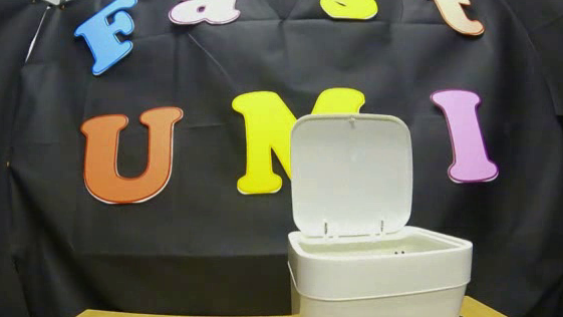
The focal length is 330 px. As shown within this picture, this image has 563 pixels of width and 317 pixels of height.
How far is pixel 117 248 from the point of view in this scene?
2.303 feet

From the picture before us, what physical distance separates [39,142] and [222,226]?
599 mm

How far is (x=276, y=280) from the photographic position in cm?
68.9

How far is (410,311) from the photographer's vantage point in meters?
0.24

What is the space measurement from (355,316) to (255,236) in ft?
1.64

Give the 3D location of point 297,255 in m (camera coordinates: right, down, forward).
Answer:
(0.016, 0.097, 0.273)

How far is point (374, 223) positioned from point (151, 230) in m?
0.55

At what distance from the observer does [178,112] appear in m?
0.81

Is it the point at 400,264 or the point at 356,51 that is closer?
the point at 400,264

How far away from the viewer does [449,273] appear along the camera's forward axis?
0.24 meters

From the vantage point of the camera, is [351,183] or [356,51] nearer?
[351,183]

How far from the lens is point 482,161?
2.499ft

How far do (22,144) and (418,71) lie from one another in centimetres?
114.3

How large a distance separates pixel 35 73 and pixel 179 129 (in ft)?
1.82

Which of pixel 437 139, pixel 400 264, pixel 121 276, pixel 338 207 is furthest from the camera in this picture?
pixel 437 139

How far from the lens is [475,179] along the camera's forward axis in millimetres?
754

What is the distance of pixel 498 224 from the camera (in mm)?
728

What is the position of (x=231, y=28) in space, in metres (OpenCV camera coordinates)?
(-0.127, -0.437, 0.860)

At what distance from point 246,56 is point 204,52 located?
0.393ft

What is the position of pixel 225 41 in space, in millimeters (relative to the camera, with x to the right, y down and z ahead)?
(-143, -384, 850)

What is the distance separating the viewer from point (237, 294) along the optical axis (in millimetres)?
688

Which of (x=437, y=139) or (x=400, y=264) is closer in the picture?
(x=400, y=264)

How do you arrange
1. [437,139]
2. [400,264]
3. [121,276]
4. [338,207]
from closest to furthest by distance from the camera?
[400,264]
[338,207]
[121,276]
[437,139]
